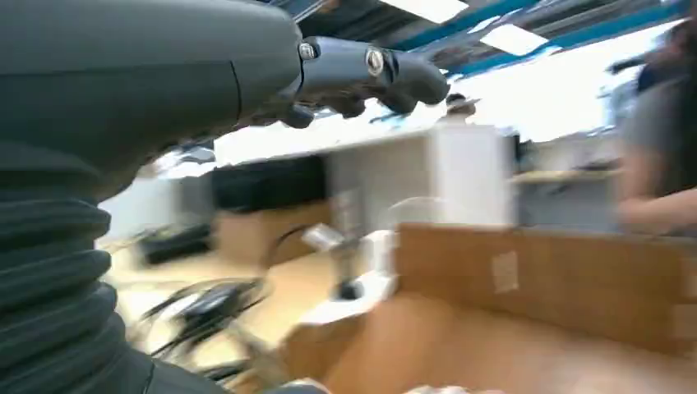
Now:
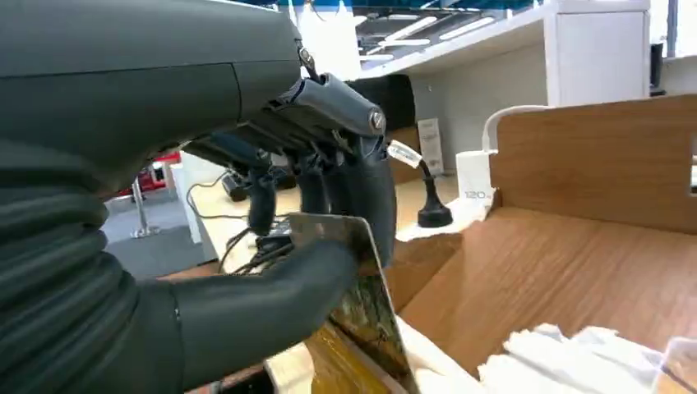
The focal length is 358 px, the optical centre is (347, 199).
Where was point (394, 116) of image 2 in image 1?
[315, 190]
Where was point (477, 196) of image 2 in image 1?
[384, 271]
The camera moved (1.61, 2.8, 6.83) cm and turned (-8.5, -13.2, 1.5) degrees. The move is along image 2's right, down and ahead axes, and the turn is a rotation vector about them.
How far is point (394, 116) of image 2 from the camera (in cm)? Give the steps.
In image 1: (315, 190)
Lens distortion: small
Without the rotation = (315, 190) rotated by (8.5, 13.2, -1.5) degrees = (397, 136)
Parallax in y = 136 − 116 = 20 px
Pixels from centre = 136 − 199 = -63 px
Depth = (focal length × move down − pixels from centre × move ahead) ÷ parallax = (358 × 2.8 − (-63) × 6.83) ÷ 20 = (1002.4 − (-430.29)) ÷ 20 = 1432.69 ÷ 20 = 71.6 cm
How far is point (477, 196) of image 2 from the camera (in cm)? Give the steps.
In image 1: (384, 271)
Lens distortion: small
Without the rotation = (384, 271) rotated by (8.5, 13.2, -1.5) degrees = (471, 217)
Parallax in y = 217 − 196 = 21 px
Pixels from centre = 217 − 199 = 18 px
Depth = (focal length × move down − pixels from centre × move ahead) ÷ parallax = (358 × 2.8 − 18 × 6.83) ÷ 21 = (1002.4 − 122.94) ÷ 21 = 879.46 ÷ 21 = 41.9 cm
